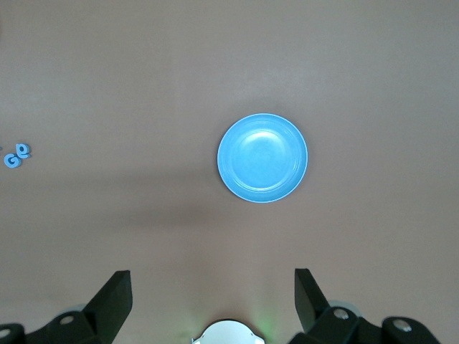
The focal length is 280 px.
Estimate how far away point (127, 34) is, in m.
0.579
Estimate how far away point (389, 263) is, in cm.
68.2
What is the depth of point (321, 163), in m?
0.633
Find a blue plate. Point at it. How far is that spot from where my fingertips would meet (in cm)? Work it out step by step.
Where the fingertips would meet: at (212, 274), depth ≈ 16.4 cm
Blue plate: at (262, 157), depth ≈ 62.5 cm
Ahead = object depth - fingertip depth = 62.5 - 16.4 = 46.1 cm
Right of the fingertips ≈ 8.0 cm
Down from the fingertips ≈ -9.5 cm
Distance = √(ahead² + right² + down²) = √(46.1² + 8.0² + (-9.5)²) = 47.7 cm
